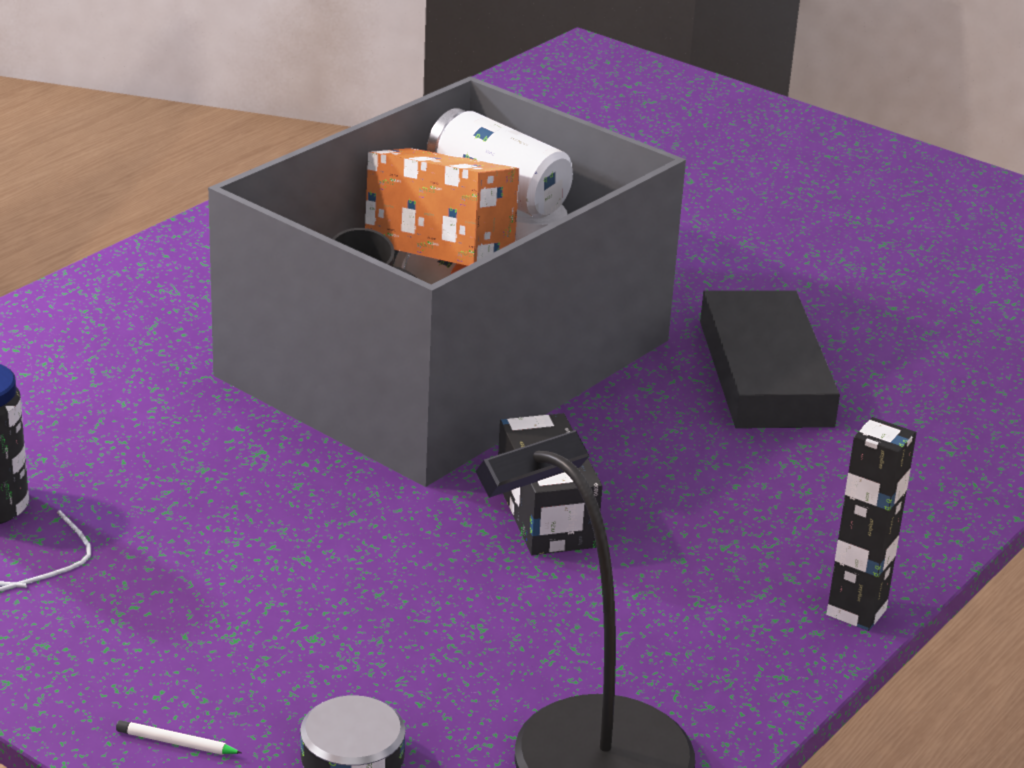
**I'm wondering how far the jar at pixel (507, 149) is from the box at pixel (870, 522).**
0.63 m.

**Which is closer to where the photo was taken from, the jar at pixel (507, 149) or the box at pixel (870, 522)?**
The box.

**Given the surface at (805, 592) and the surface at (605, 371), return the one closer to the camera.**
The surface at (805, 592).

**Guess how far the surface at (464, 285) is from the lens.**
2.06 m.

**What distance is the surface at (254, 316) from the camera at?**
2.21 m.

